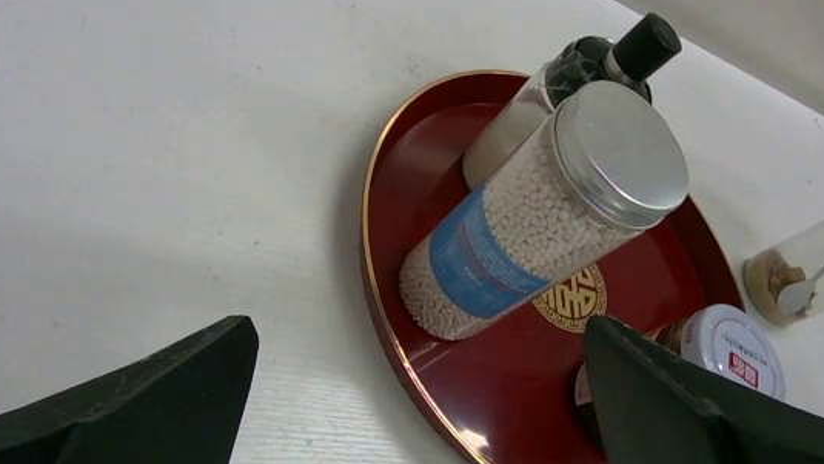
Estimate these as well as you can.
How far away from the fingertips is the red tray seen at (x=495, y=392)?
19.1 centimeters

Still short of the bottle seen at (x=590, y=60) after the jaws advance 8 centimeters straight ahead? Write 1 for yes and 0 for no.
1

What lateral correction lines the TCP up with the white printed lid seen at (x=723, y=339)?
14.4 centimeters to the right

Measure how far the blue label is from the gripper's fingertips.
12.5 centimeters

Relative to the TCP, is the bottle seen at (x=590, y=60) off to the right? Write 1 for yes and 0 for no.
1

Suppose you drive the end effector forward by 4.2 centimeters. Would you still come up short of the white printed lid seen at (x=723, y=339)? Write 1 for yes and 0 for no.
1

